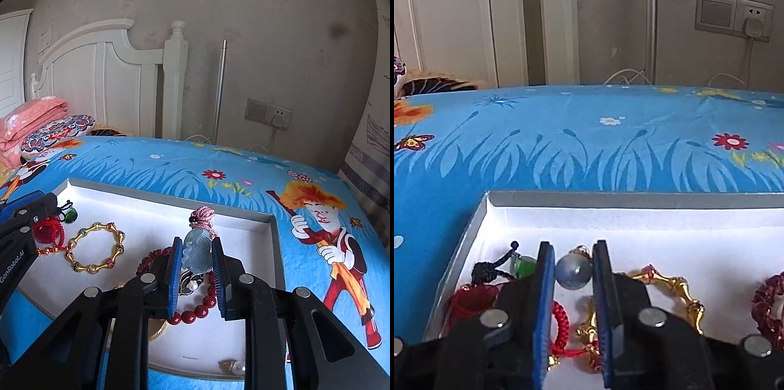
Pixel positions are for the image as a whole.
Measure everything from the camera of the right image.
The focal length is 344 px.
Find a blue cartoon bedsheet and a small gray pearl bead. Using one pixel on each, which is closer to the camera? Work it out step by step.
Blue cartoon bedsheet: pixel (575, 137), depth ≈ 34.2 cm
Small gray pearl bead: pixel (572, 270), depth ≈ 11.4 cm
Compare the depths: 11.4 < 34.2
Closer: small gray pearl bead
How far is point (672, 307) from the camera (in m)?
0.178
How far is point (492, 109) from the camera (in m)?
0.383
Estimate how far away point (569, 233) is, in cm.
22.3
